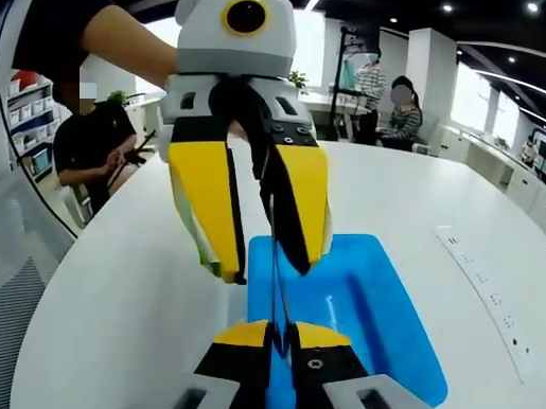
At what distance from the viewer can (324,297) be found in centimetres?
19.7

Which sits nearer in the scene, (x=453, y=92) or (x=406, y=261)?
(x=406, y=261)

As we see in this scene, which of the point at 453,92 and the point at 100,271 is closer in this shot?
the point at 100,271

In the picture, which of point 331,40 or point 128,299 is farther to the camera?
point 331,40

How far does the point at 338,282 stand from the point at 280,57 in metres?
0.21

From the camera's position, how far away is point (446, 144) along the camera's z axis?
7.846 ft

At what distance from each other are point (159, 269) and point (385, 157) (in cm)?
62.3

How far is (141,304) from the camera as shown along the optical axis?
0.18m

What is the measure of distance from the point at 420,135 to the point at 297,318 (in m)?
2.25

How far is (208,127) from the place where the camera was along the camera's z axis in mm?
87

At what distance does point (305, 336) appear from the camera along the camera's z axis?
86mm

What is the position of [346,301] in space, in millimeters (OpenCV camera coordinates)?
(70, 92, 192)

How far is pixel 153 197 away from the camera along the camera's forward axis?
0.35m

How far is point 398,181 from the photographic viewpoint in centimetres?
44.6

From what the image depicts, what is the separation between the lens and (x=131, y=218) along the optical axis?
29.7cm

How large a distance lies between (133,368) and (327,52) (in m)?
4.62

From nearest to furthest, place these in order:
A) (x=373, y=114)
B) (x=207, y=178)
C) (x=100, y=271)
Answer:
(x=207, y=178) → (x=100, y=271) → (x=373, y=114)

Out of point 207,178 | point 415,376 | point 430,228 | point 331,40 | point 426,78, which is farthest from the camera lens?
point 331,40

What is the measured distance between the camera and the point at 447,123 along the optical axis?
3.06 m

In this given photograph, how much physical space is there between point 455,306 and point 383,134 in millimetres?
2064

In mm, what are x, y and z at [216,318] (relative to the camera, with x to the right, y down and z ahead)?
(-51, 100, 176)

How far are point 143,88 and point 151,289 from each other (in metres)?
5.00

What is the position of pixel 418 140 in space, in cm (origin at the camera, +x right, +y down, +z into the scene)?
(136.7, -64.2, 174.8)
